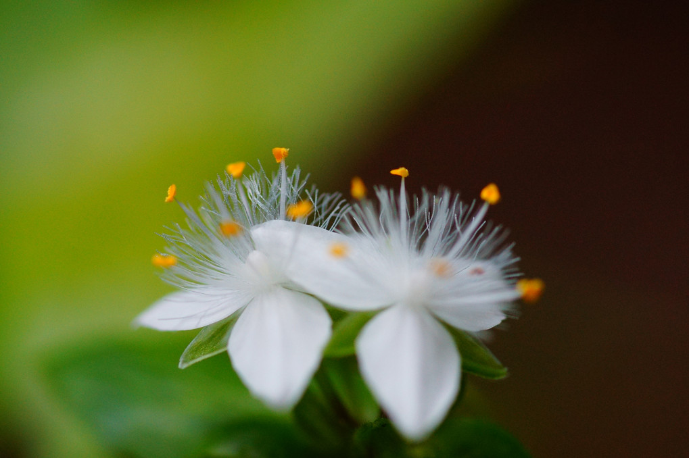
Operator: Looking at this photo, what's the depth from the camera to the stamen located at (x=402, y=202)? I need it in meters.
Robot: It's 0.058 m away.
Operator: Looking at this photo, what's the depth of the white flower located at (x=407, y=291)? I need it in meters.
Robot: It's 0.053 m away.
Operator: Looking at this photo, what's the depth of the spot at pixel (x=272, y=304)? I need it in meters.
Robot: It's 0.055 m away.
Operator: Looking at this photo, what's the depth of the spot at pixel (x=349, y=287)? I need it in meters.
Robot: It's 0.053 m away.
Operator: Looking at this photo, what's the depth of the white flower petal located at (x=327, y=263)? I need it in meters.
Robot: It's 0.054 m away.
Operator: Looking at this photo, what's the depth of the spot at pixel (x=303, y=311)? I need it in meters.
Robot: It's 0.054 m away.
